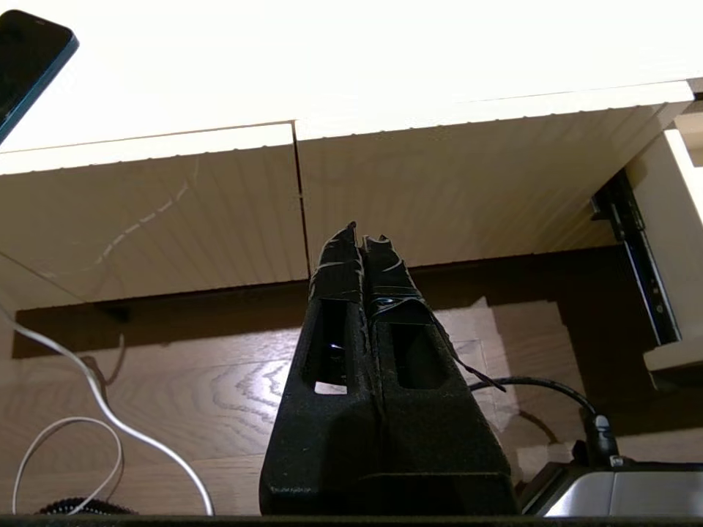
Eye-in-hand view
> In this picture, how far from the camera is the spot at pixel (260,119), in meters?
0.362
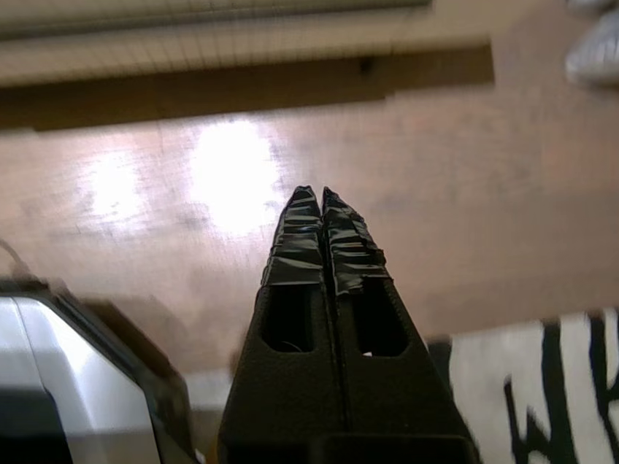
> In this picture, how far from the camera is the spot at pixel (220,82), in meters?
0.755
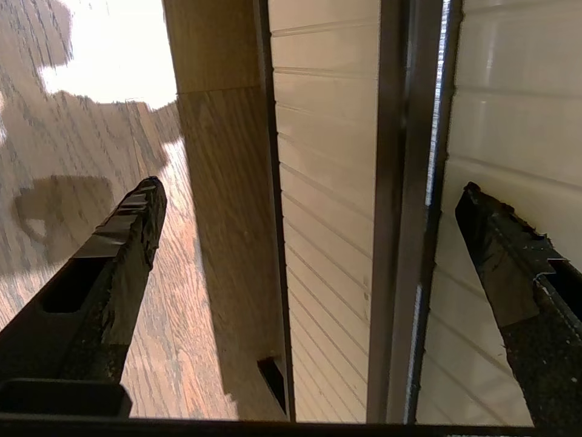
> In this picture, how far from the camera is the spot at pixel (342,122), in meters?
0.197
